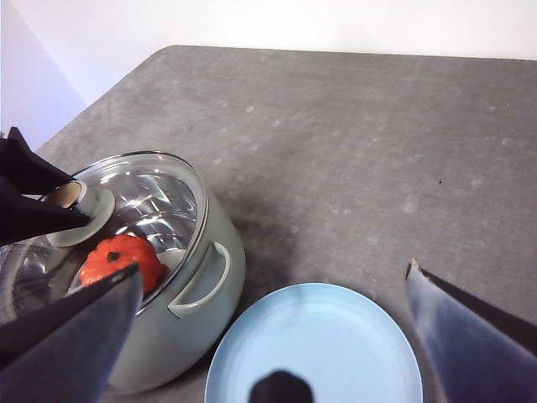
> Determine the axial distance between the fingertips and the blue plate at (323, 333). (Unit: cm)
20.3 cm or so.
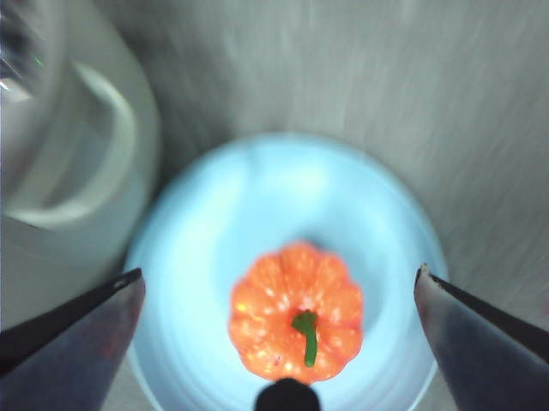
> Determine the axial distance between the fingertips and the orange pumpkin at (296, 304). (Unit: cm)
5.8 cm or so.
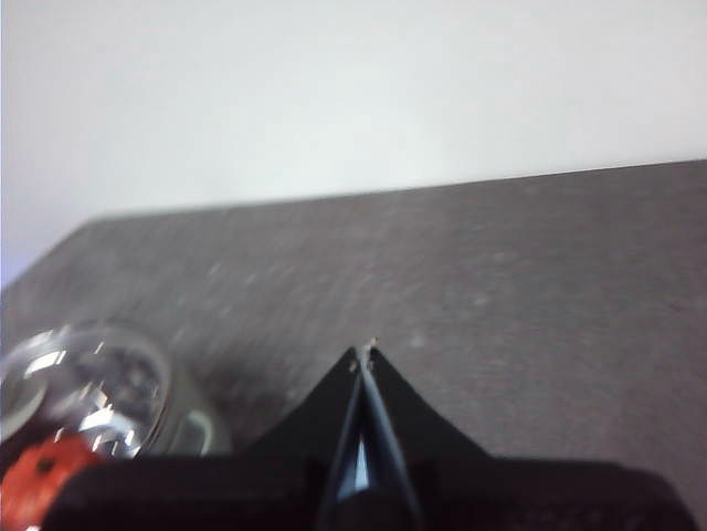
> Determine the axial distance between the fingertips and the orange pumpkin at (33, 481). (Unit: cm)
17.1 cm or so.
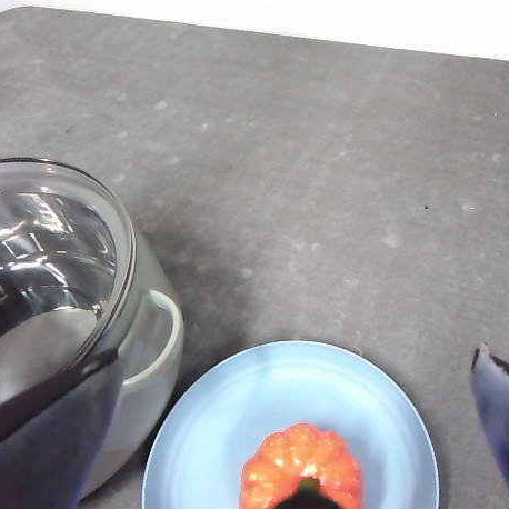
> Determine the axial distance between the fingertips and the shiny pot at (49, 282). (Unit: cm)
27.9 cm or so.
